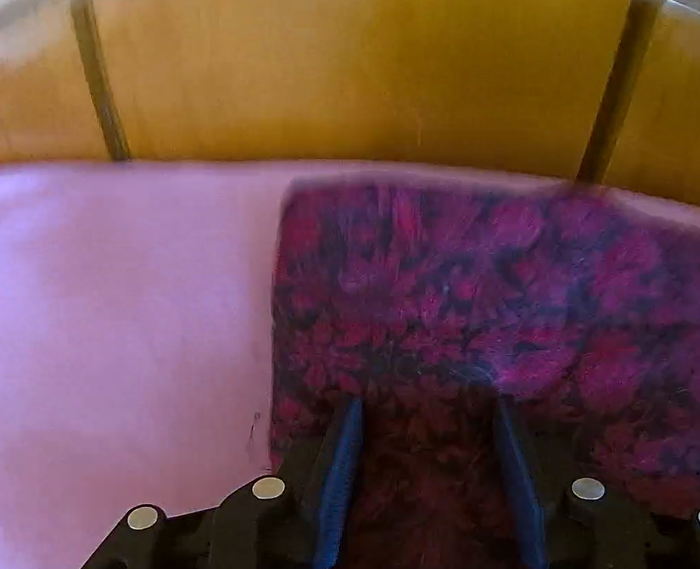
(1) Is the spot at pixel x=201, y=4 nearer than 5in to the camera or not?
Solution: No.
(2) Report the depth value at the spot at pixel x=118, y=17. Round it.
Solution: 10in.
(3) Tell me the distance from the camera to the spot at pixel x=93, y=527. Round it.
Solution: 5in.
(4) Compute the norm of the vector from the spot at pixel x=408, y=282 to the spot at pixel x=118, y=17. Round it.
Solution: 13in.
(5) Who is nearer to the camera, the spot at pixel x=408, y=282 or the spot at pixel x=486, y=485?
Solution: The spot at pixel x=486, y=485.
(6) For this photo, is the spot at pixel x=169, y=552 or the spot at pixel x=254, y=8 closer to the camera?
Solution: The spot at pixel x=169, y=552.
